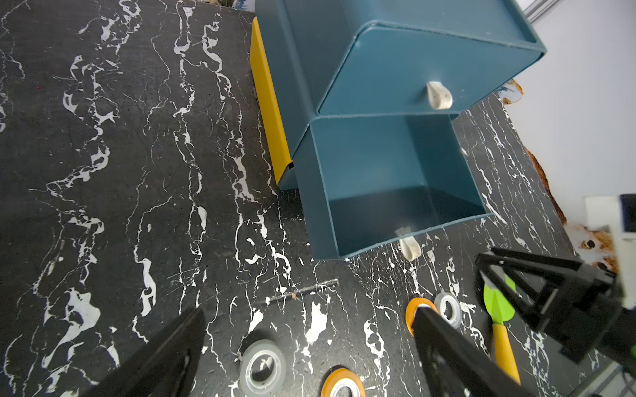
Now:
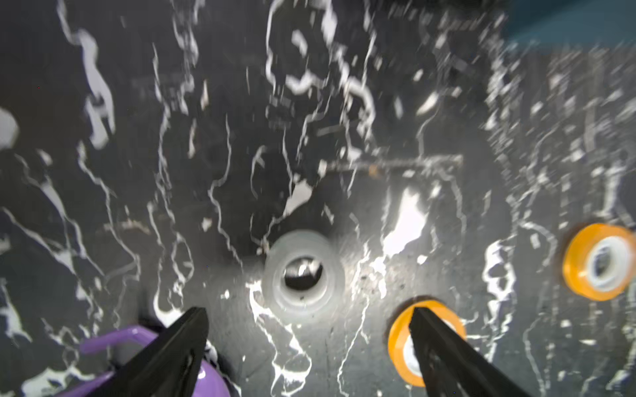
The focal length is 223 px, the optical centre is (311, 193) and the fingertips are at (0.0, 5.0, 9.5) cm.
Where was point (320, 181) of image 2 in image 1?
[267, 308]
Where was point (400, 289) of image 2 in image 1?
[321, 365]
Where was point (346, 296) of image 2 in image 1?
[290, 377]
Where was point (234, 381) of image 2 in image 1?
out of view
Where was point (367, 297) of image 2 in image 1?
[302, 375]
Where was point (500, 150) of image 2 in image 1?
[356, 270]
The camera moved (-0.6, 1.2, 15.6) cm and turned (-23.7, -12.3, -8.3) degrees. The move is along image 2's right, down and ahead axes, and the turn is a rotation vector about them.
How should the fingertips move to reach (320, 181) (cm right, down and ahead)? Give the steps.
Same point in image 1: (267, 308)
Lens distortion: small, but non-square pixels can throw off triangulation
Depth: about 13.6 cm
Right of the camera = (x - centre x) * depth / focal length = (320 - 311) * 13.6 / 223 = 0.5 cm
Down from the camera = (y - centre y) * depth / focal length = (181 - 193) * 13.6 / 223 = -0.7 cm
Offset = (right, down, depth) - fingertips = (0.5, -0.7, 13.6) - (0.0, 5.0, 9.5) = (0.5, -5.7, 4.1) cm
Between the fingers? no
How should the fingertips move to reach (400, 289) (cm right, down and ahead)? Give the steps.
Same point in image 1: (321, 365)
Lens distortion: small
Corrected for the turn = (321, 365) rotated by (23.7, 12.3, 8.3) degrees = (349, 253)
Parallax in x = 349 - 400 = -51 px
Pixels from centre = 349 - 311 = 38 px
Depth = (focal length * move right - pixels from centre * move ahead) / parallax = (223 * (-0.6) - 38 * 15.6) / (-51) = (-133.8 - 592.8) / (-51) = -726.6 / (-51) = 14.2 cm
Right of the camera: about 5.8 cm
Down from the camera: about 5.8 cm
Offset = (right, down, depth) - fingertips = (5.8, 5.8, 14.2) - (0.0, 5.0, 9.5) = (5.8, 0.8, 4.7) cm
Between the fingers? no
